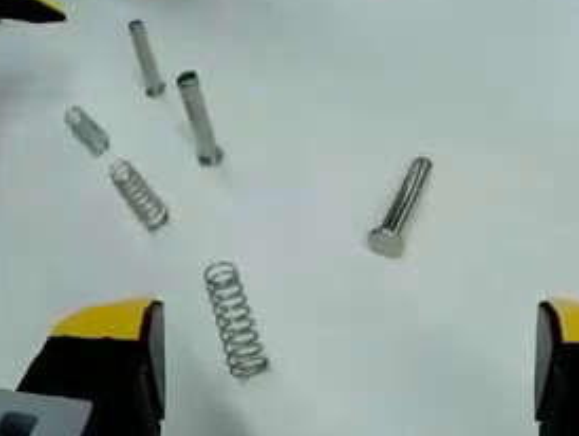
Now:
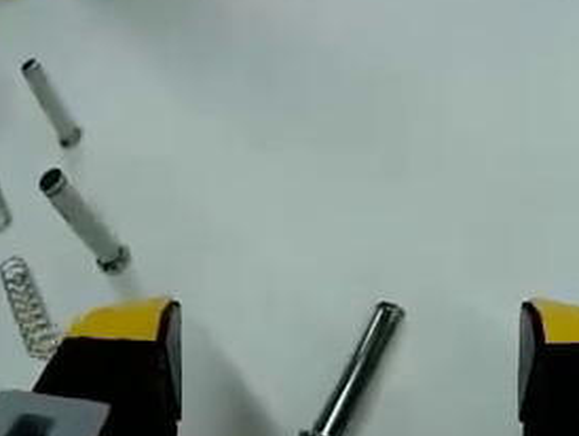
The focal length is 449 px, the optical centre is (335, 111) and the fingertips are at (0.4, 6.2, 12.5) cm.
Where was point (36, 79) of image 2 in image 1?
[138, 34]
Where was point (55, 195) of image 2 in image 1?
[187, 89]
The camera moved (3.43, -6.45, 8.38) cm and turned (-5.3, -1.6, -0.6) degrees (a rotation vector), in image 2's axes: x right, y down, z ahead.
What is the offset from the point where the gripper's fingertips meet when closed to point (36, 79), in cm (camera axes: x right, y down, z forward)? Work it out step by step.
Match in image 1: (138, 34)
Lens distortion: too large to triangulate
Estimated depth ~ 20.5 cm
Right of the camera ~ -16.2 cm
Down from the camera ~ -1.7 cm
From the fingertips = (right, down, depth) - fingertips = (-16.2, -1.7, 20.5) - (0.4, 6.2, 12.5) = (-16.6, -7.9, 8.0) cm
Would the fingertips close on that exact spot? no
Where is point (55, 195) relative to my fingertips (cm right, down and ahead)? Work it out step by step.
Match in image 1: (187, 89)
Lens distortion: too large to triangulate
Estimated depth ~ 14.0 cm
Right of the camera ~ -10.3 cm
Down from the camera ~ 3.1 cm
From the fingertips = (right, down, depth) - fingertips = (-10.3, 3.1, 14.0) - (0.4, 6.2, 12.5) = (-10.7, -3.1, 1.5) cm
Would the fingertips close on that exact spot? no
